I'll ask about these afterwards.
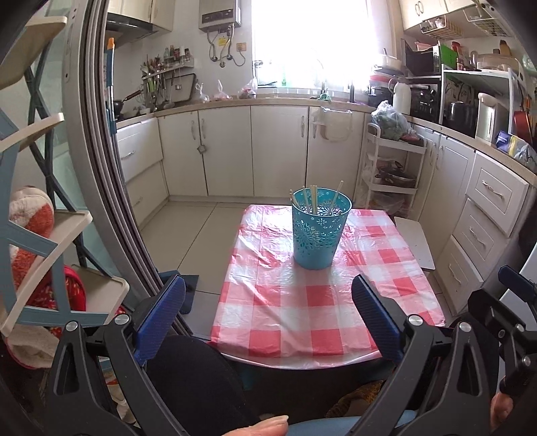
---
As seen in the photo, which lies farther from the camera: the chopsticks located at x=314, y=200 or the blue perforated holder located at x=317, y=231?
the chopsticks
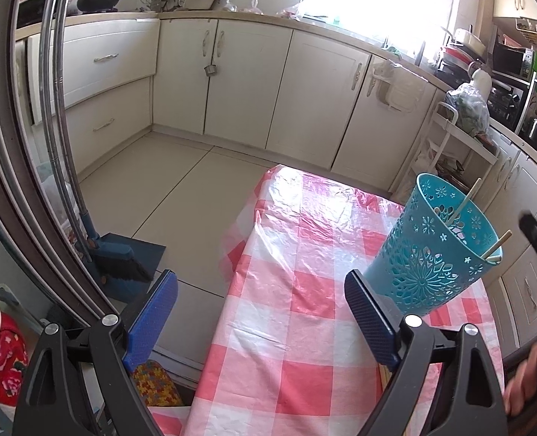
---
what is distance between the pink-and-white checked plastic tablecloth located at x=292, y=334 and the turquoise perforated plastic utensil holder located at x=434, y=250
16 centimetres
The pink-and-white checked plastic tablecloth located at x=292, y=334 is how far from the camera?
22 centimetres
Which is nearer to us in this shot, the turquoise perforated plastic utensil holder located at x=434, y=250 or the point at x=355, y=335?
the turquoise perforated plastic utensil holder located at x=434, y=250
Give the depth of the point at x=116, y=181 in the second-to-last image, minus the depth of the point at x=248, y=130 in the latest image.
-81 centimetres
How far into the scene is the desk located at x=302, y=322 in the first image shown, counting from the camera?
35 centimetres
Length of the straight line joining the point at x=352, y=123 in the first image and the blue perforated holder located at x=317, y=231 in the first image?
95 centimetres
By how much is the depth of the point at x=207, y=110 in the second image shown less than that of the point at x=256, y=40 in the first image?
19 centimetres
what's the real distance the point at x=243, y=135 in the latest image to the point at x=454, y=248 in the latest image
120 centimetres
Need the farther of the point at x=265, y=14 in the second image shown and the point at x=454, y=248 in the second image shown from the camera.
the point at x=265, y=14 in the second image shown
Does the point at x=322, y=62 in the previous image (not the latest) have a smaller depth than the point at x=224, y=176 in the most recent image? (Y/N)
N
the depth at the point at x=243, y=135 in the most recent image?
120 centimetres
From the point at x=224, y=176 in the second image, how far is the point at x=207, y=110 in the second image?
40 centimetres
